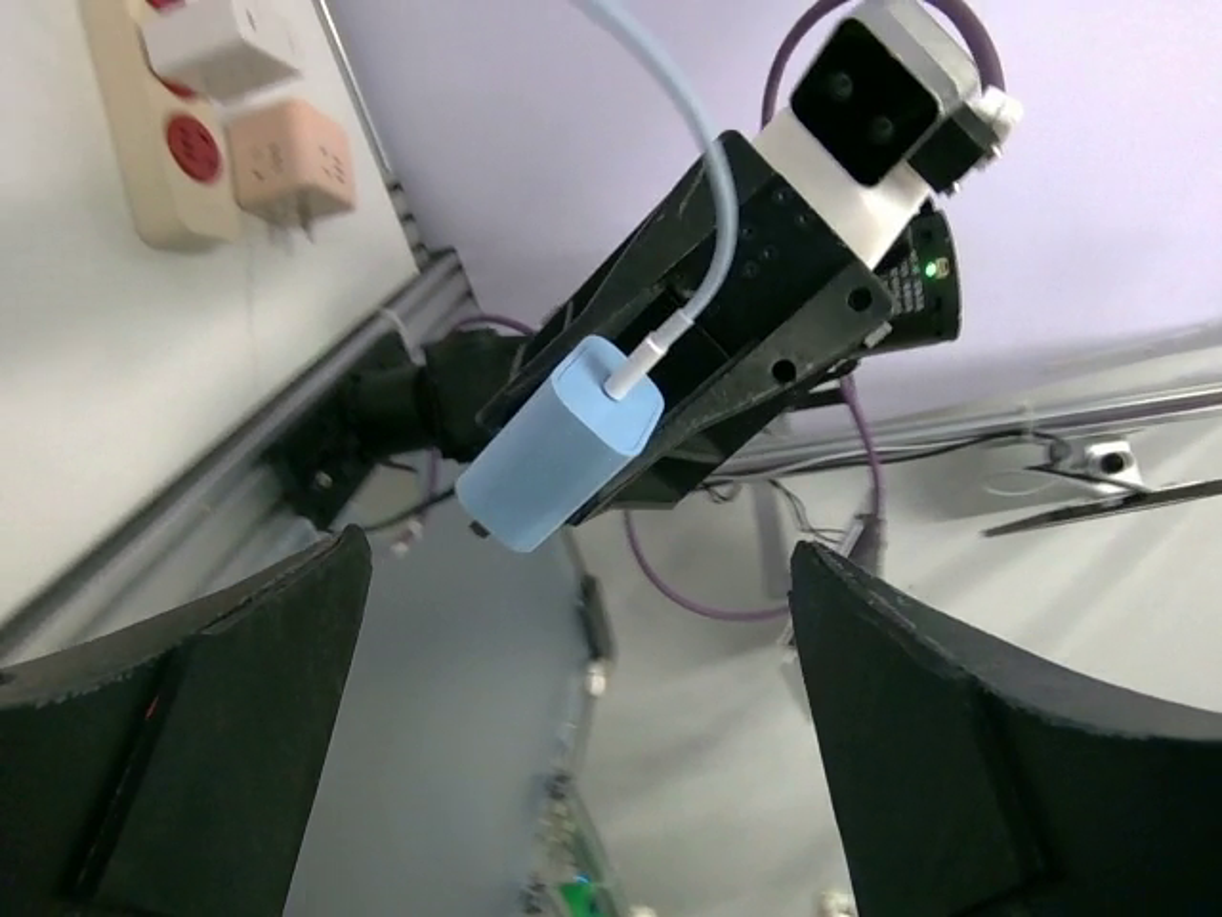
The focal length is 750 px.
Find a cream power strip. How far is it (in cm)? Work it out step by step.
Position in the image: (167, 132)
Edges: (110, 133), (212, 106)
Apparent span = sqrt((212 - 110)^2 + (133 - 106)^2) = 106 px
Physical span: about 5.7 cm
Distance from the camera = focal length * physical span / apparent span = 750 * 5.7 / 106 = 40.3 cm
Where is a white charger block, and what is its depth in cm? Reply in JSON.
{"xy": [226, 48], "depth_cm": 37.1}
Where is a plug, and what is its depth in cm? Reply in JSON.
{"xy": [291, 153], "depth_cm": 45.7}
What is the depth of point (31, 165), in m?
0.342
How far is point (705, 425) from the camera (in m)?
0.215
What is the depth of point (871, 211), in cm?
24.3
